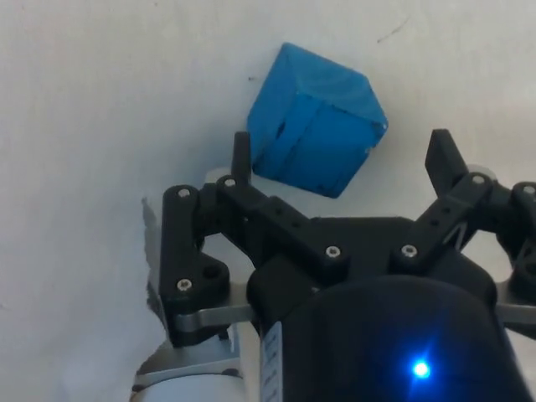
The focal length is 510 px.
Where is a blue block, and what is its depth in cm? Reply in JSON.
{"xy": [316, 121], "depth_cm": 23.1}
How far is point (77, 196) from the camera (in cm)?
31.2
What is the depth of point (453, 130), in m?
0.30
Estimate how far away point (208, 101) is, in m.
0.28
